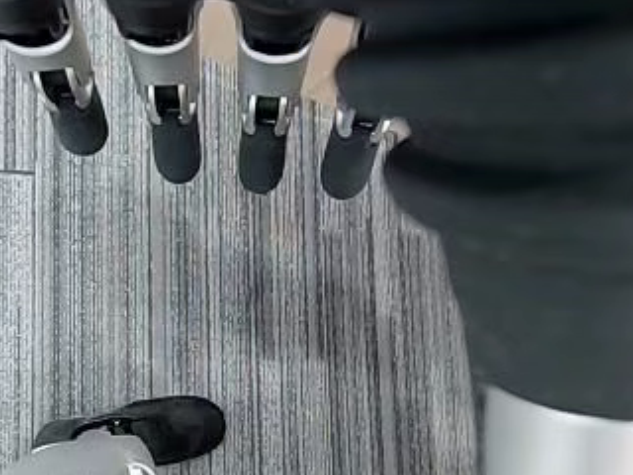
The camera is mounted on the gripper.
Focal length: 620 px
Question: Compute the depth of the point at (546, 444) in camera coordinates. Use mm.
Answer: ~75mm

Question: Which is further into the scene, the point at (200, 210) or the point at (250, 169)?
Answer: the point at (200, 210)

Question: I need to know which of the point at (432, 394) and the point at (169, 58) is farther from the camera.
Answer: the point at (432, 394)

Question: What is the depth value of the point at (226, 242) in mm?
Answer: ~645mm

